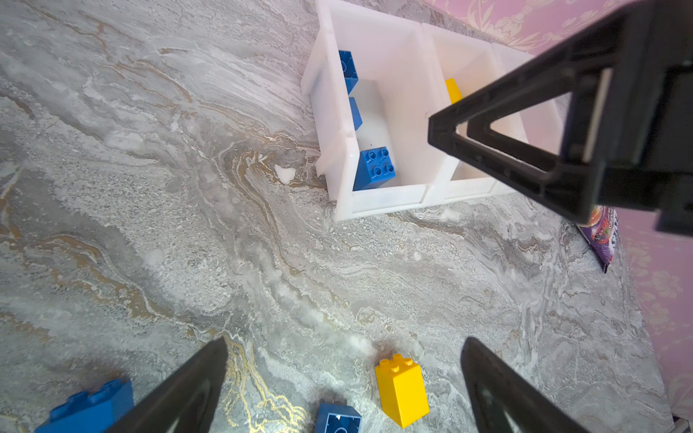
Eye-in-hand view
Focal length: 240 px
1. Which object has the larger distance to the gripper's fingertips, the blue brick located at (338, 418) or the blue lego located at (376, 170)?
The blue lego.
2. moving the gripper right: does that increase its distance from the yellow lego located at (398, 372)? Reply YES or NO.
NO.
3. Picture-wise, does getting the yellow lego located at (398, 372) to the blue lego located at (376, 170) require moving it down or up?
Up.
